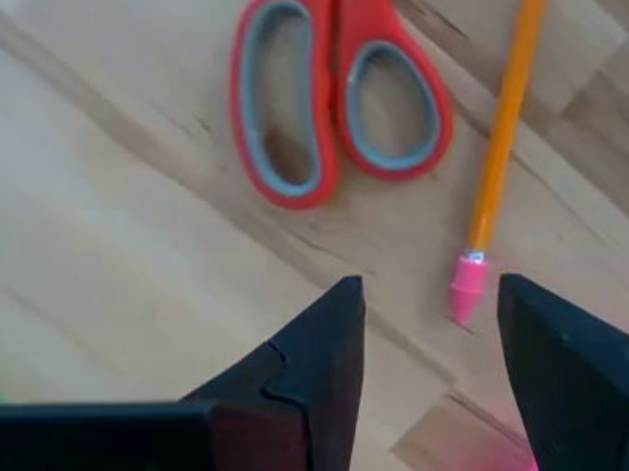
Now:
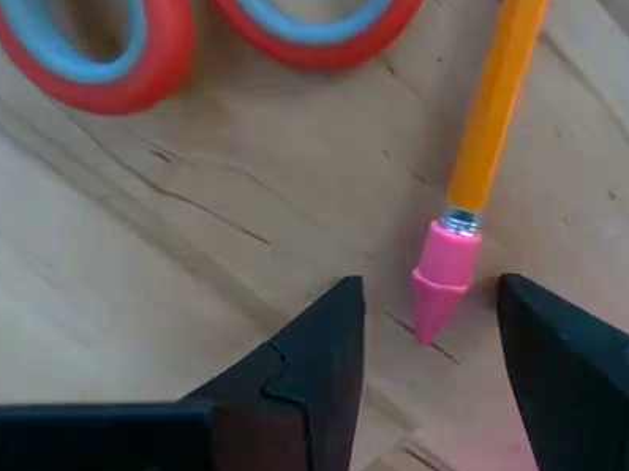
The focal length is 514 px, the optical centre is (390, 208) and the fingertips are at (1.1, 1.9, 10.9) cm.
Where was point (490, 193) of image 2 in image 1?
[491, 238]
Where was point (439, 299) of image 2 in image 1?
[466, 299]
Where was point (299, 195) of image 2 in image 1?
[388, 246]
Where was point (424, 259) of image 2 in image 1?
[457, 277]
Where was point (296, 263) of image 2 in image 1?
[387, 284]
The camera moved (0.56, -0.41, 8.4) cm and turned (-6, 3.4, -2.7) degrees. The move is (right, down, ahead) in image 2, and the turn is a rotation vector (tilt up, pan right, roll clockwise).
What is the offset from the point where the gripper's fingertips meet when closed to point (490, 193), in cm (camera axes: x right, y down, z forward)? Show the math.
Match in image 1: (491, 238)
Lens distortion: small
Corrected for the turn = (491, 238) rotated by (6, -3.4, 2.7) degrees = (459, 188)
Parallax in x = 459 − 490 = -31 px
Pixels from centre = 459 − 390 = 69 px
Depth = (focal length × move right − pixels from centre × move ahead) ÷ parallax = (514 × 0.56 − 69 × 8.4) ÷ (-31) = (287.84 − 579.6) ÷ (-31) = -291.76 ÷ (-31) = 9.4 cm
Right of the camera = (x − centre x) × depth ÷ focal length = (490 − 390) × 9.4 ÷ 514 = 1.8 cm
Down from the camera = (y − centre y) × depth ÷ focal length = (193 − 208) × 9.4 ÷ 514 = -0.3 cm
Offset = (right, down, depth) − fingertips = (1.8, -0.3, 9.4) − (1.1, 1.9, 10.9) = (0.7, -2.2, -1.5) cm
Between the fingers? no
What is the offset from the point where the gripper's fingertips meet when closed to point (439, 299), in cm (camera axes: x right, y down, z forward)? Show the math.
Match in image 1: (466, 299)
Lens distortion: small
Corrected for the turn = (466, 299) rotated by (6, -3.4, 2.7) degrees = (431, 247)
Parallax in y = 247 − 299 = -52 px
Pixels from centre = 247 − 208 = 39 px
Depth = (focal length × move down − pixels from centre × move ahead) ÷ parallax = (514 × (-0.41) − 39 × 8.4) ÷ (-52) = (-210.74 − 327.6) ÷ (-52) = -538.34 ÷ (-52) = 10.4 cm
Right of the camera = (x − centre x) × depth ÷ focal length = (439 − 390) × 10.4 ÷ 514 = 1.0 cm
Down from the camera = (y − centre y) × depth ÷ focal length = (299 − 208) × 10.4 ÷ 514 = 1.8 cm
Offset = (right, down, depth) − fingertips = (1.0, 1.8, 10.4) − (1.1, 1.9, 10.9) = (-0.1, -0.1, -0.5) cm
Between the fingers? yes
